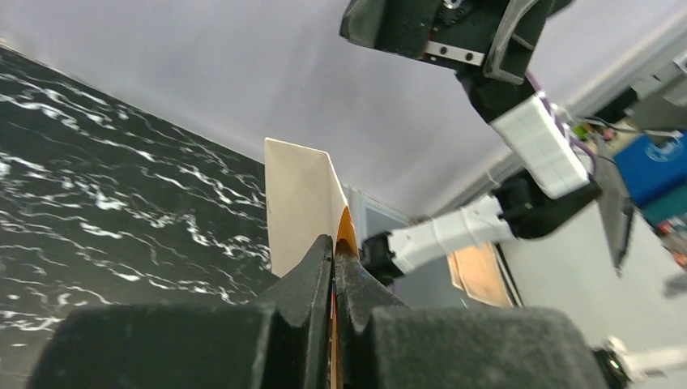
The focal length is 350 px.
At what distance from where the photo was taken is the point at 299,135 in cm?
78.7

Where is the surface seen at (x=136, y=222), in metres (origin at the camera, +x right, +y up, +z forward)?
(-0.319, -0.039, 0.553)

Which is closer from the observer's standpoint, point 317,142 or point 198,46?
point 198,46

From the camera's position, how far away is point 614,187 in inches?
28.76

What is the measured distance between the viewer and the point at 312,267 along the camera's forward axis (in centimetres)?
10.3

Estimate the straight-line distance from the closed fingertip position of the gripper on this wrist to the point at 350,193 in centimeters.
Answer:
75.7

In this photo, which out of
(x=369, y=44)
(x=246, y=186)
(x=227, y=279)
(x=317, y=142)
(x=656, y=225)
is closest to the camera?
(x=369, y=44)

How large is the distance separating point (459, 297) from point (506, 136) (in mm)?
608

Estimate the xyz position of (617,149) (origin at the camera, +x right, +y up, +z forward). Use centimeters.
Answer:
(182.5, 31.5, 225.0)

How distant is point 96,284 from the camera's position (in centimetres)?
47.1

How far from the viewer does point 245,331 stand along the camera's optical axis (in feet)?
0.105

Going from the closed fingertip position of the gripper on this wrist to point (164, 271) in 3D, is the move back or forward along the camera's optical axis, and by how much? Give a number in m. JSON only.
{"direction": "forward", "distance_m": 0.382}

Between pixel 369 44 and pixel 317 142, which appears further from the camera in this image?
pixel 317 142

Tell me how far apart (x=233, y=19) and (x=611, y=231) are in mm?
857

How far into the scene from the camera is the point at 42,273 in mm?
444

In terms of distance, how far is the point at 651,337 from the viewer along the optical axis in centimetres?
179.1

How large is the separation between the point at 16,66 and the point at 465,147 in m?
0.891

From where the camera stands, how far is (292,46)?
639 mm

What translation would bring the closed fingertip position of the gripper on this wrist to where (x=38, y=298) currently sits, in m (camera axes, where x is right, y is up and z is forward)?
(-0.367, -0.107, 0.277)

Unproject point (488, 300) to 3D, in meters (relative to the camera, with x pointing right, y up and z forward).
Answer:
(0.412, -0.278, 0.946)

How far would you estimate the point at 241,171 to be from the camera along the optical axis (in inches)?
29.33

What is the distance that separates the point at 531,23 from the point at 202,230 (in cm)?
55.3

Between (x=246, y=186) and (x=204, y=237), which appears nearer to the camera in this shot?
(x=204, y=237)

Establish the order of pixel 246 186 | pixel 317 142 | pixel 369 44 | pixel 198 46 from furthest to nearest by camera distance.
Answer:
1. pixel 317 142
2. pixel 246 186
3. pixel 198 46
4. pixel 369 44

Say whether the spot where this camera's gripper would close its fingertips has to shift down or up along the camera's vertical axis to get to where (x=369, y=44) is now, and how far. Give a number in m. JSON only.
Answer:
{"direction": "up", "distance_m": 0.129}

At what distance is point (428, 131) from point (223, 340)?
79.6cm

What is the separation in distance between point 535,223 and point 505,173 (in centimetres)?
37.6
